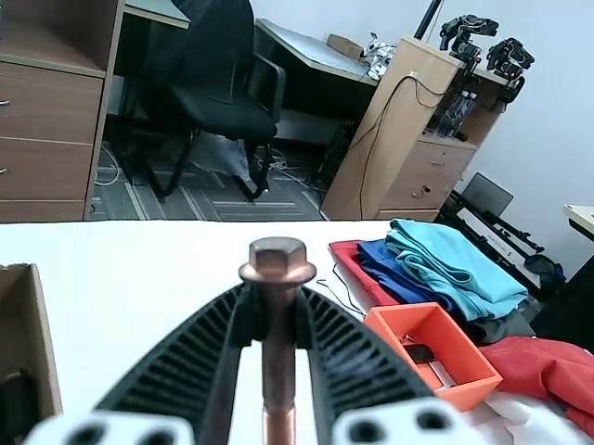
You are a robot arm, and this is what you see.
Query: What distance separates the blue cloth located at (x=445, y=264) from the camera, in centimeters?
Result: 51.7 cm
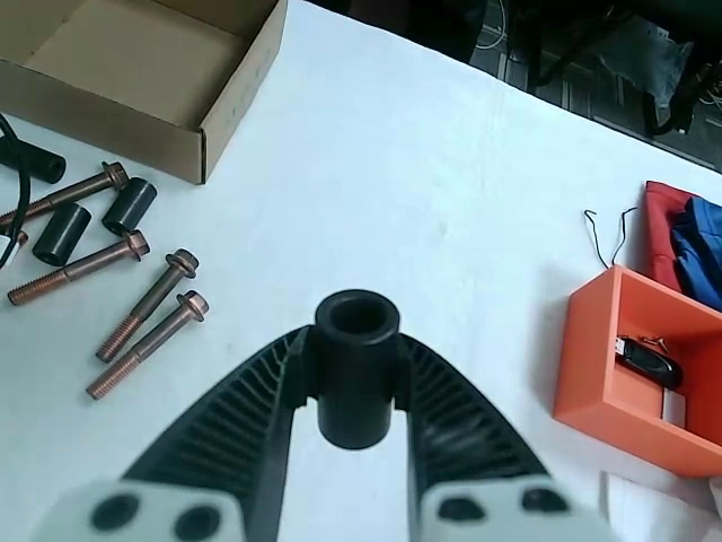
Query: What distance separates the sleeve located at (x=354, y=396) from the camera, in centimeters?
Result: 13.5 cm
